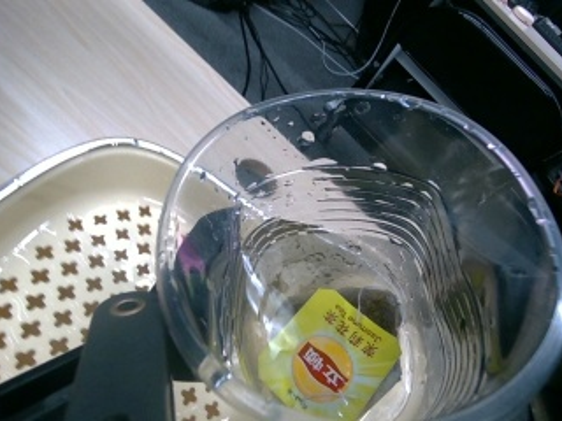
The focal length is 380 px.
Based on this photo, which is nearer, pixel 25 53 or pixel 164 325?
pixel 164 325

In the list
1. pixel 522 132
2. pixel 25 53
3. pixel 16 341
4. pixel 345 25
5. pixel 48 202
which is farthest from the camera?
pixel 345 25

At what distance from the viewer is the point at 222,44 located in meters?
1.562

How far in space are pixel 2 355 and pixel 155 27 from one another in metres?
0.405

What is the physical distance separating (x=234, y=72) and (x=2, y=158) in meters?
1.329

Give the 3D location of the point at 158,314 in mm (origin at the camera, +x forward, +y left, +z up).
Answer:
(71, 22, -19)

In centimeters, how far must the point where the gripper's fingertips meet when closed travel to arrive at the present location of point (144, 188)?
12.9

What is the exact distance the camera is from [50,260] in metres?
0.171

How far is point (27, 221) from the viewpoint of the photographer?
16.9 centimetres

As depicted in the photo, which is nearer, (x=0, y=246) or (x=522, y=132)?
(x=0, y=246)

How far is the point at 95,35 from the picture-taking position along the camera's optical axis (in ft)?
1.298

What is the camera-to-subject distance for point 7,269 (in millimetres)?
161

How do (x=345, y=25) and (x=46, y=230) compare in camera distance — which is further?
(x=345, y=25)

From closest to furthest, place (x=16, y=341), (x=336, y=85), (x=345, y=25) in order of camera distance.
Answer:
(x=16, y=341)
(x=336, y=85)
(x=345, y=25)

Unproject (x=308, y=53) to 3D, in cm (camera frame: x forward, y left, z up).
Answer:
(186.6, -13.6, 77.2)

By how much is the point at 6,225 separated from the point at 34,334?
0.149 ft

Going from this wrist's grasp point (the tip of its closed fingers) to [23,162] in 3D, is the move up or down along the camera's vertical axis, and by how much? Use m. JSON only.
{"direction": "up", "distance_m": 0.043}

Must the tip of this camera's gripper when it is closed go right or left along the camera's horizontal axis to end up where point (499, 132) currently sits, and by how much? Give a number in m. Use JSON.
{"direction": "right", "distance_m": 0.481}

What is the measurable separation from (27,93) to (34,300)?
23.8 centimetres

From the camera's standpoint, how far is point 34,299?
0.162 m

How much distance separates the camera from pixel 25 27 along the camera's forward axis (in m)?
0.359

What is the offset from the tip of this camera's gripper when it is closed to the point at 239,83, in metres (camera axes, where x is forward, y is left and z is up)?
(1.386, 0.173, 0.504)

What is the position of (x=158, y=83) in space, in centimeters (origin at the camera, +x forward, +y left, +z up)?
(40.5, 12.7, 13.4)

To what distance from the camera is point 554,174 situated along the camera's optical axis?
150.9 cm

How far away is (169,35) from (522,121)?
0.714 m

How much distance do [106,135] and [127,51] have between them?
4.76 inches

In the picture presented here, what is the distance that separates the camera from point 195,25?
1544 mm
